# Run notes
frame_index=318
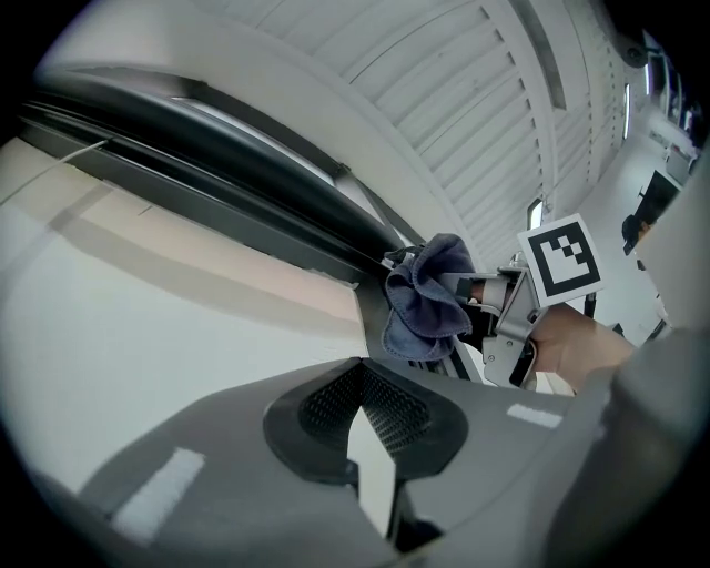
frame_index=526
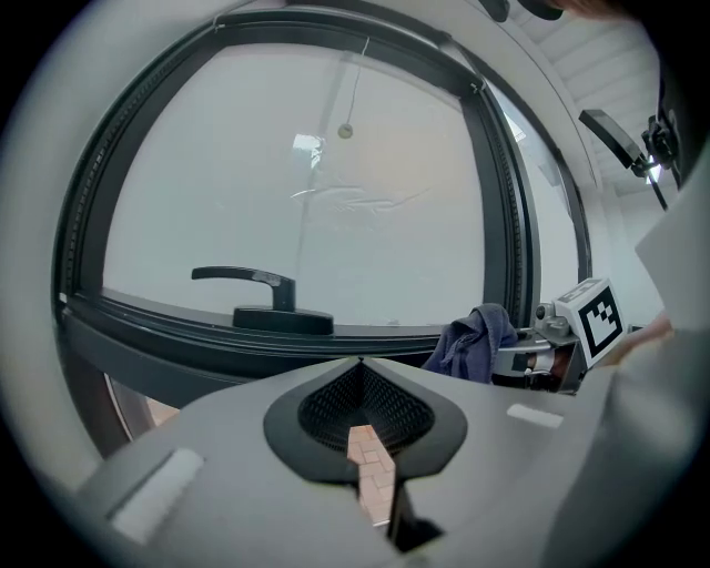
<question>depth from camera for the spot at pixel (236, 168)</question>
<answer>approx. 19.5 centimetres</answer>
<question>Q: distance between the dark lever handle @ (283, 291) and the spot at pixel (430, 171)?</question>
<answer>approx. 35.4 centimetres</answer>
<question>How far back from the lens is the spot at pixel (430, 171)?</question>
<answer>approx. 29.3 centimetres</answer>
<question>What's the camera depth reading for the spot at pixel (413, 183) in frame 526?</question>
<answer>approx. 27.9 centimetres</answer>
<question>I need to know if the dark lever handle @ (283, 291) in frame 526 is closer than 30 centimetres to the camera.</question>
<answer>yes</answer>
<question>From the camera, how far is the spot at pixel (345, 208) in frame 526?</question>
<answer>approx. 24.4 centimetres</answer>
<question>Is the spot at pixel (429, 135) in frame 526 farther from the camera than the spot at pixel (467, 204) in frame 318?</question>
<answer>no</answer>
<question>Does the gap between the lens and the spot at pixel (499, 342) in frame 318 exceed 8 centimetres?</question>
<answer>yes</answer>
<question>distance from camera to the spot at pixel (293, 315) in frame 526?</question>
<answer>approx. 17.2 centimetres</answer>
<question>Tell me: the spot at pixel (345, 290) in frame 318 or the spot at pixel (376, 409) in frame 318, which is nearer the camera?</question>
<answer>the spot at pixel (376, 409) in frame 318</answer>
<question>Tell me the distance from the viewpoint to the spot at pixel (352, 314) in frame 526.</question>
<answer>approx. 24.8 centimetres</answer>
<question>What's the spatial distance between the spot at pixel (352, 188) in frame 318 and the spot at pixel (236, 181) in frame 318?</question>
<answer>approx. 54.5 centimetres</answer>
